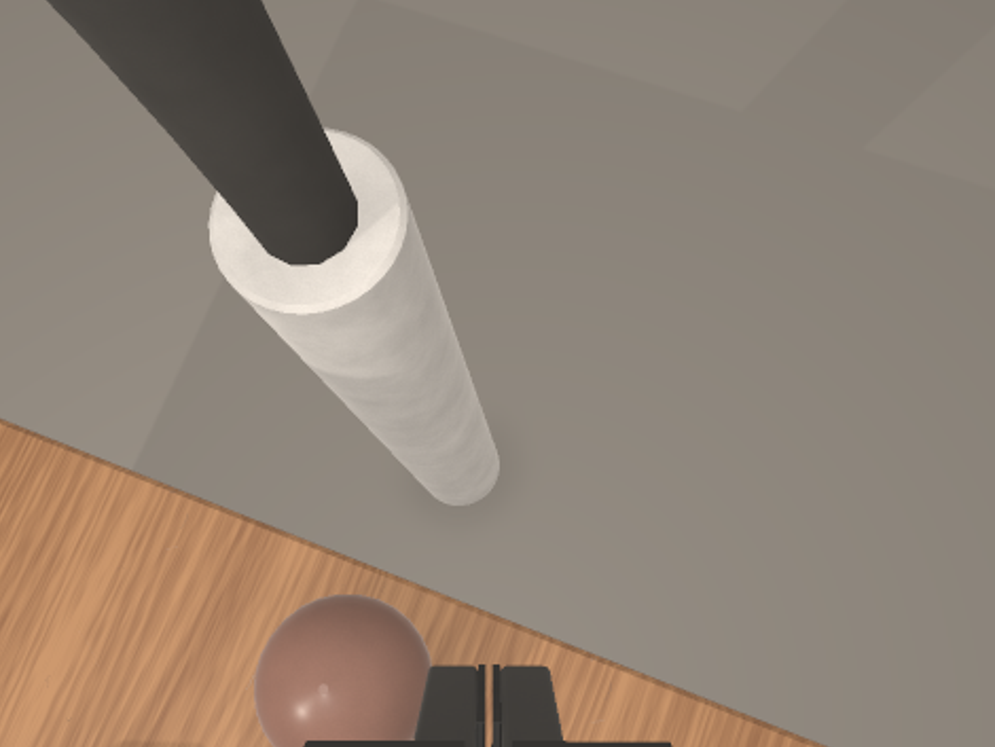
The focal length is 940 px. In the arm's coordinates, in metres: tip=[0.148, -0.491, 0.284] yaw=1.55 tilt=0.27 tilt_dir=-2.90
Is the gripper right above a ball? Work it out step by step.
Ball: pixel (341, 676)
Going straight down, the gripper lands at: (531, 665)
Error right in the picture ~ -0.064 m
Error up in the picture ~ -0.001 m
Picture right, in the arm's axes = (cos(yaw), sin(yaw)) = (cos(1.55), sin(1.55)) = (0.021, 1.000)
Picture up, in the arm's axes = (-sin(yaw), cos(yaw)) = (-1.000, 0.021)
Move = error right * picture right + error up * picture up = -0.064 * (0.021, 1.000) + (-0.001) * (-1.000, 0.021) = (0.000, -0.064) m
Goal = tip + move = (0.148, -0.491) + (0.000, -0.064) = (0.148, -0.555) m
Distance to move = sqrt(0.000**2 + (-0.064)**2) = 0.064 m
Lined up (within 0.02 m)? 0.064 >= 0.02, so no
